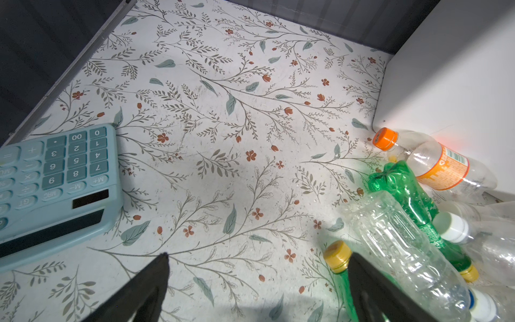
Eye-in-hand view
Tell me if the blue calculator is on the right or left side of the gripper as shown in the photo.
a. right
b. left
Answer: b.
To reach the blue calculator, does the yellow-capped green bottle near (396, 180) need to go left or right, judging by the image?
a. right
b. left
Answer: b.
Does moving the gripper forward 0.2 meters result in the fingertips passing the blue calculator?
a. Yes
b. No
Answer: a.
